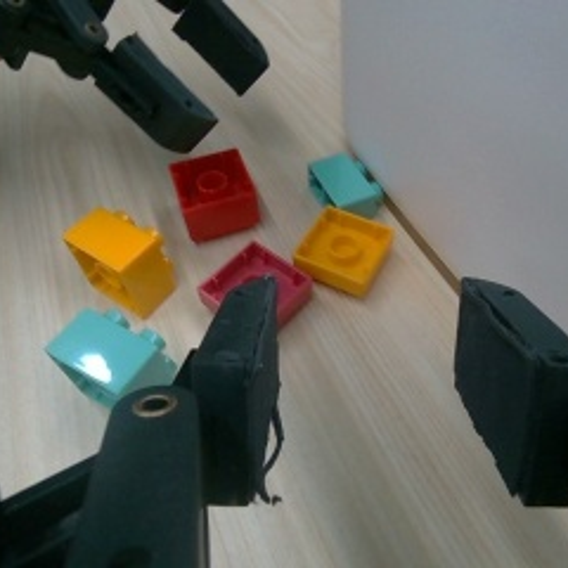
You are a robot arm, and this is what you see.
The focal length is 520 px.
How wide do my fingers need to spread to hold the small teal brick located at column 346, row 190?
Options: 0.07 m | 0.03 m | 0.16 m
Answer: 0.03 m
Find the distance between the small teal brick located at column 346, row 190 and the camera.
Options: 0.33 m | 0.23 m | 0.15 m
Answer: 0.23 m
